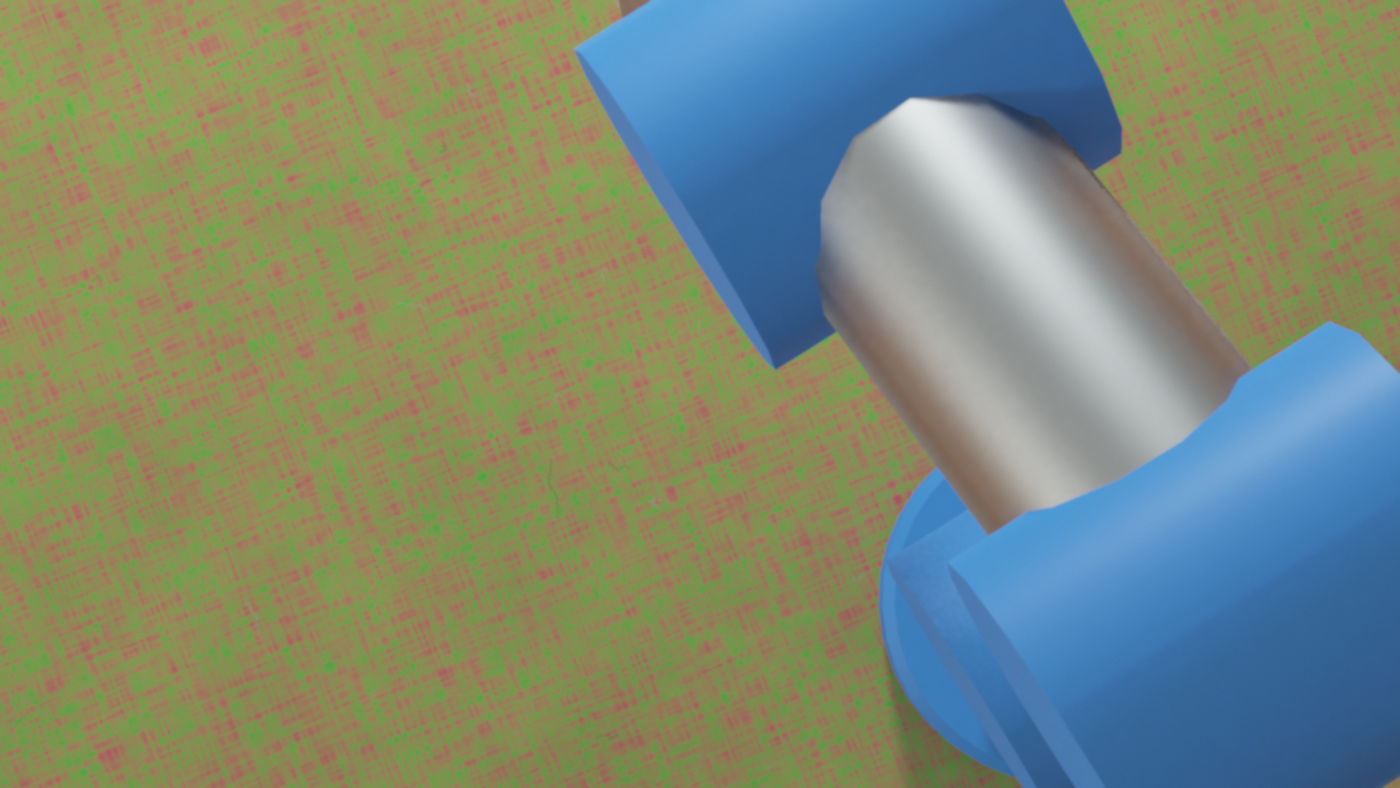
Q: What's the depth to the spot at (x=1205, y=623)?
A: 0.76 m
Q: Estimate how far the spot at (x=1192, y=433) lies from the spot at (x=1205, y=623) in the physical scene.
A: 0.05 m
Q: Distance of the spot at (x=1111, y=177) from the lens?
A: 1.25 m
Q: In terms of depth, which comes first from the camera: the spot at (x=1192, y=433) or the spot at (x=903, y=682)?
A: the spot at (x=1192, y=433)
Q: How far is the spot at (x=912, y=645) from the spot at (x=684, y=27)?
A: 0.39 m
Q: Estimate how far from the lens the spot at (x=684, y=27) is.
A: 0.86 m
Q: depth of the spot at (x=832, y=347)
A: 1.24 m
